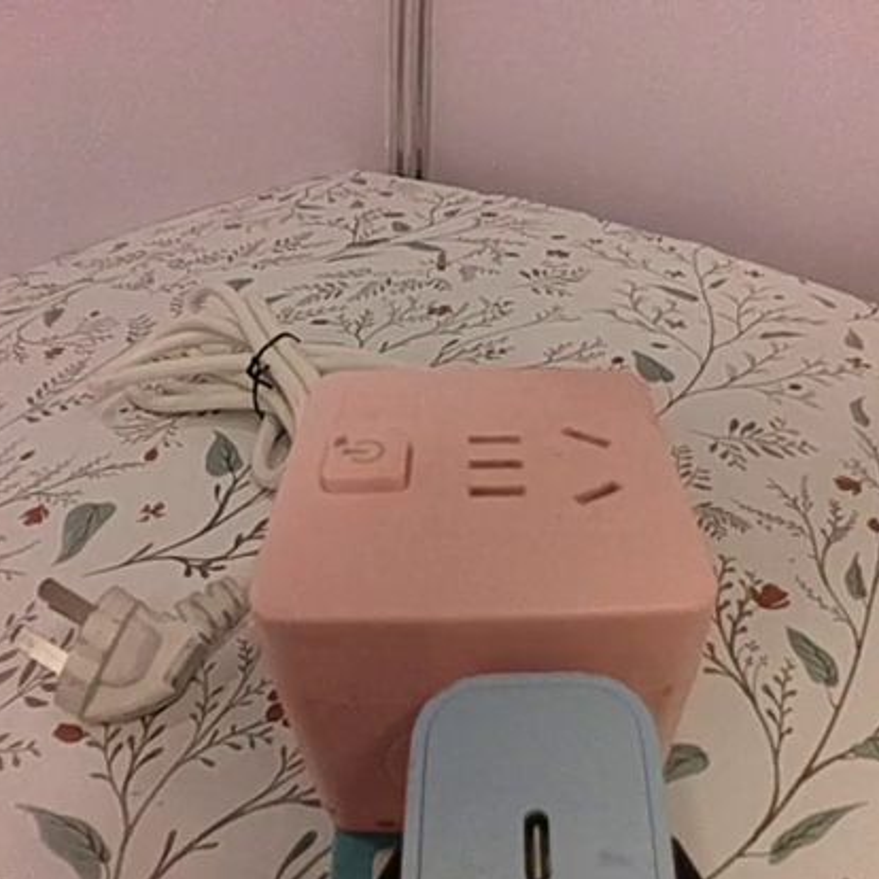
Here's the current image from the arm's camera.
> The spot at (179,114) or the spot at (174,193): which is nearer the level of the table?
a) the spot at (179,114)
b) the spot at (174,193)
b
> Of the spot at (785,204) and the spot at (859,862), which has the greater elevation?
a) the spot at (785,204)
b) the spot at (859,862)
a
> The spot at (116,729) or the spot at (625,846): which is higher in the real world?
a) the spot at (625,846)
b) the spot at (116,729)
a
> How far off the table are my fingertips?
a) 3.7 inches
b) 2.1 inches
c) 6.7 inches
b
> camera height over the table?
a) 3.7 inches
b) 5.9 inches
b
